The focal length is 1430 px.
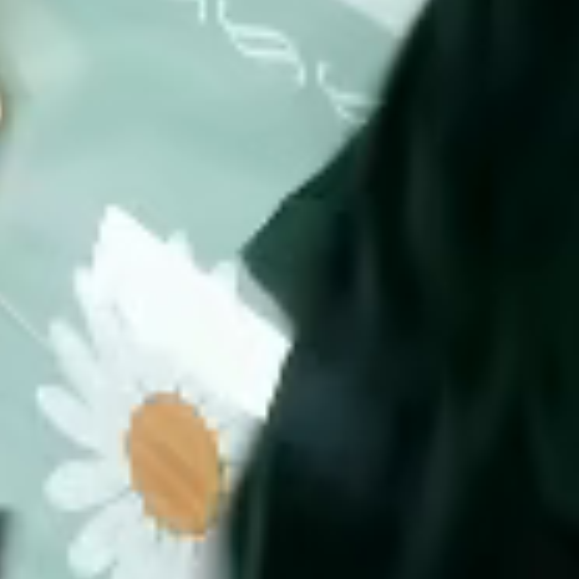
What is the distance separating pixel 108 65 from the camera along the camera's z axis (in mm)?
392

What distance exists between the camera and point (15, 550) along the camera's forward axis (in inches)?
18.35

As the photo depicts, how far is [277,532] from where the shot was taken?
0.343 m

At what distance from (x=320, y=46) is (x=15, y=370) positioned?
0.565 ft

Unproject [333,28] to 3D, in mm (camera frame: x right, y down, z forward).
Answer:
(10, -61, 330)

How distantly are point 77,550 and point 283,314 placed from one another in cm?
13.2

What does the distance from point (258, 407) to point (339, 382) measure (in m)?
0.049

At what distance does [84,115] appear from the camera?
403 millimetres

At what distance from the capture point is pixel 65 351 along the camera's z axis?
42.9 centimetres

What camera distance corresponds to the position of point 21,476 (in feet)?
1.498

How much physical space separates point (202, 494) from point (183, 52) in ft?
0.391

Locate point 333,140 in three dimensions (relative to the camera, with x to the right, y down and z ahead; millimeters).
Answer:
(10, -35, 334)

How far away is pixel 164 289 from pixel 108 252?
26 millimetres

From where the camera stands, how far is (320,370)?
0.326 metres

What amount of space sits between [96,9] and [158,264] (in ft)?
0.240

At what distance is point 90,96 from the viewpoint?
0.400 m

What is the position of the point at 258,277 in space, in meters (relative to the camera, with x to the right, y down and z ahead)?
(-0.008, -0.003, 0.356)

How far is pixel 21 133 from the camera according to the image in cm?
42.7
